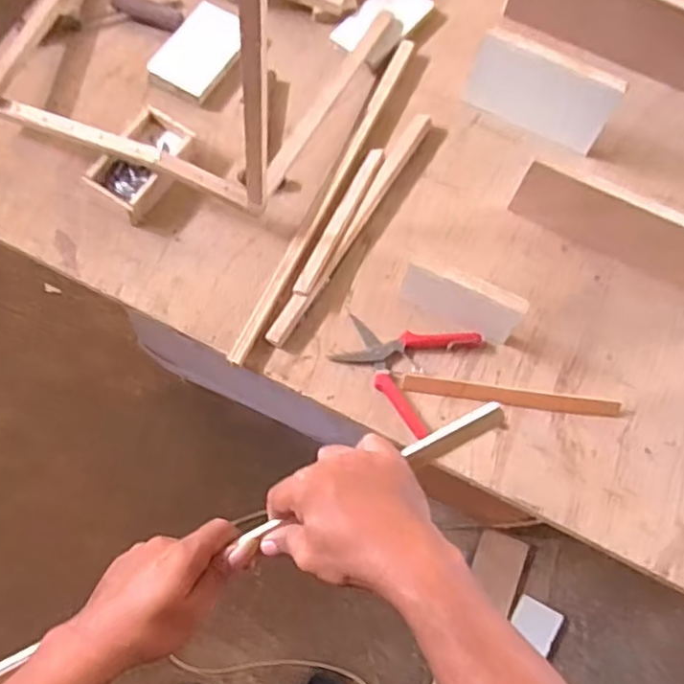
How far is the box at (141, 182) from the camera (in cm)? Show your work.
Edges: (179, 123), (110, 200)
Real size ~ 13.8 cm
Size in pixels = sqrt((179 - 110)**2 + (200 - 123)**2) = 103 px
Focal length ~ 650 px
Distance = focal length * real size / size in pixels = 650 * 13.8 / 103 = 87.1 cm
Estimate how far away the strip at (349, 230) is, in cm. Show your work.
Edges: (428, 116), (269, 344)
Real size ~ 36.4 cm
Size in pixels = sqrt((428 - 269)**2 + (344 - 116)**2) = 278 px
Distance = focal length * real size / size in pixels = 650 * 36.4 / 278 = 85.1 cm
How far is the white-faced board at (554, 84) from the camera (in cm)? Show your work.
Edges: (473, 62), (608, 122)
Real size ~ 19.9 cm
Size in pixels = sqrt((608 - 473)**2 + (122 - 62)**2) = 148 px
Distance = focal length * real size / size in pixels = 650 * 19.9 / 148 = 87.4 cm
